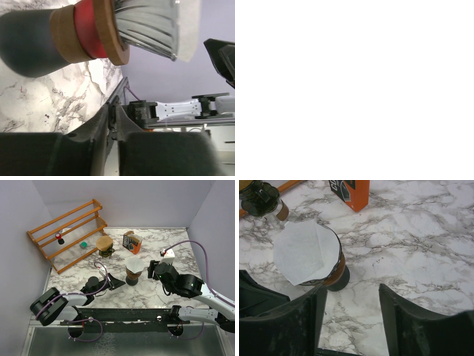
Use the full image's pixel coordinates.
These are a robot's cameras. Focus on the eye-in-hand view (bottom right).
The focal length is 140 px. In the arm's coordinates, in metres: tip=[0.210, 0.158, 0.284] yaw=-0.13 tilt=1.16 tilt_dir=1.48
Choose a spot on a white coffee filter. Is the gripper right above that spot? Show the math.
White coffee filter: pixel (301, 253)
Spot straight below the gripper: (366, 303)
Gap right in the image ≈ -0.087 m
Gap up in the image ≈ 0.065 m
Image right, in the arm's axes = (cos(yaw), sin(yaw)) = (cos(-0.13), sin(-0.13)) = (0.992, -0.130)
Image up, in the arm's axes = (-sin(yaw), cos(yaw)) = (0.130, 0.992)
Move = gap right × image right + gap up × image up = -0.087 × (0.992, -0.130) + 0.065 × (0.130, 0.992) = (-0.078, 0.076) m
New position = tip + move = (0.210, 0.158) + (-0.078, 0.076) = (0.132, 0.234) m
Length of the move = √((-0.078)² + 0.076²) = 0.109 m
Lined up (within 0.02 m)? 0.109 ≥ 0.02, so no
